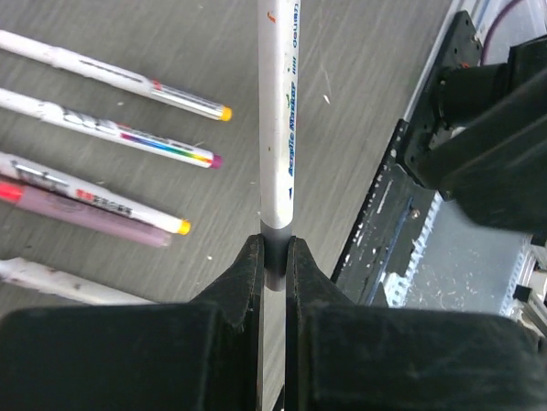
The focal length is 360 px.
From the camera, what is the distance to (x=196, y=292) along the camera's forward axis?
0.25 meters

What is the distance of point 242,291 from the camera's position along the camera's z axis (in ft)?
0.29

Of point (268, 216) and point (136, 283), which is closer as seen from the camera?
point (268, 216)

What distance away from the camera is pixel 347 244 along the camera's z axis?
0.34 meters

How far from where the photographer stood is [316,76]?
11.25 inches

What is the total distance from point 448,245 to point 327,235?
0.24 m

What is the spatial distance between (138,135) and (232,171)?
70 mm

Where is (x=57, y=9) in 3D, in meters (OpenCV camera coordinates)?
(-0.105, -0.095, 0.173)

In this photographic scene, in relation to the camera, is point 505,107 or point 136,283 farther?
point 136,283

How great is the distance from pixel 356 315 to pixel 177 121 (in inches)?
8.11

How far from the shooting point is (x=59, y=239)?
18.9 cm

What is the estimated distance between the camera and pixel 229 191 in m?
0.25

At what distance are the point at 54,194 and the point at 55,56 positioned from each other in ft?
0.22

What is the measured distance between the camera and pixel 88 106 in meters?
0.19

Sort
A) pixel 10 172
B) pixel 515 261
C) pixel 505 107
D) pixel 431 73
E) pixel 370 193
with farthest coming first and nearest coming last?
pixel 515 261, pixel 431 73, pixel 370 193, pixel 10 172, pixel 505 107

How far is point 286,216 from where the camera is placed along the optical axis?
0.449 ft

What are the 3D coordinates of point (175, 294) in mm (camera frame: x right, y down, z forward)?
(-64, 58, 236)

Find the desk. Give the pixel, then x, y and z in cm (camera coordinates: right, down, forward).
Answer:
(123, 19), at (-8.1, -10.0, 19.2)
